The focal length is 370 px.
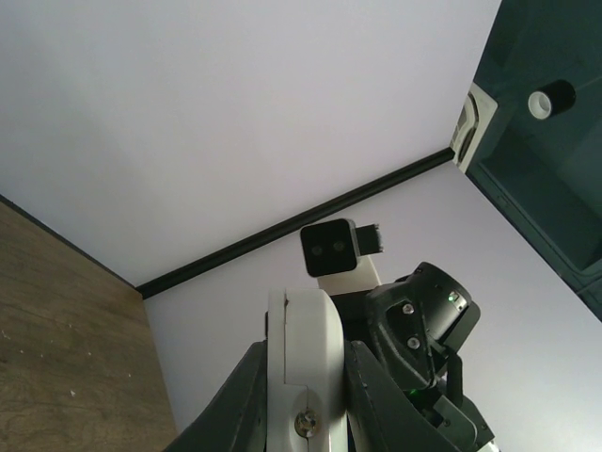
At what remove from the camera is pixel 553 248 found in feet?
8.46

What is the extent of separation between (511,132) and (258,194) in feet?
9.04

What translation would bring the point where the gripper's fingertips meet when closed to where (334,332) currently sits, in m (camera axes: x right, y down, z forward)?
(0.006, -0.011, -0.012)

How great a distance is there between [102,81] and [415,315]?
0.51m

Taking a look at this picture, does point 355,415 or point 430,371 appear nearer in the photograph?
point 355,415

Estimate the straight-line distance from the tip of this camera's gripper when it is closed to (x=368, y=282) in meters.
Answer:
0.20

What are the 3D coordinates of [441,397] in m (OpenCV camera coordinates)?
(0.113, 0.139, 0.302)

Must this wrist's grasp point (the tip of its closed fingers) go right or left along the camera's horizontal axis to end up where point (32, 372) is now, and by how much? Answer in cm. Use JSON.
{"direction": "left", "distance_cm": 32.9}

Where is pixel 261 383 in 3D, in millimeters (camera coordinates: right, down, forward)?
(-9, 32, 77)

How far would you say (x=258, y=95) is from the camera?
2.083ft

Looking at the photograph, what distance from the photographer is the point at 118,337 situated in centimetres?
68.2

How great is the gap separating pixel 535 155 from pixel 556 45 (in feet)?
2.97

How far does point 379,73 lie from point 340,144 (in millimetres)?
178

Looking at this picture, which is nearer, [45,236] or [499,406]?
[45,236]

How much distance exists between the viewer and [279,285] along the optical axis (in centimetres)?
93.8

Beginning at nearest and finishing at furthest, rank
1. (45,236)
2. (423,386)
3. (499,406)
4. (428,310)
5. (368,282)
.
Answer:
(423,386) < (368,282) < (428,310) < (45,236) < (499,406)

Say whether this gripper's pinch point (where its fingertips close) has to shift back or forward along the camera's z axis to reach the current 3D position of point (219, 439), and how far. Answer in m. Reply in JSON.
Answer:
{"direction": "back", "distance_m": 0.041}

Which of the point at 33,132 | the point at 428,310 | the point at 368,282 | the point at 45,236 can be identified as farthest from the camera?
the point at 45,236

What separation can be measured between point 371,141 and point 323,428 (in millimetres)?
862

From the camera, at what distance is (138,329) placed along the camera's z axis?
79.2 cm

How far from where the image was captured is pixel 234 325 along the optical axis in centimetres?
89.7

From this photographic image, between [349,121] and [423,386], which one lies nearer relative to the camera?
[423,386]

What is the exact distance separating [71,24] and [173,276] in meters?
0.64

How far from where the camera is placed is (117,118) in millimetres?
550

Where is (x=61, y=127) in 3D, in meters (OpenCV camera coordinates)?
(-0.349, -0.146, 0.523)

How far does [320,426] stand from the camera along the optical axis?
0.08 meters

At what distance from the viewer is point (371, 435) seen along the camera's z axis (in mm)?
61
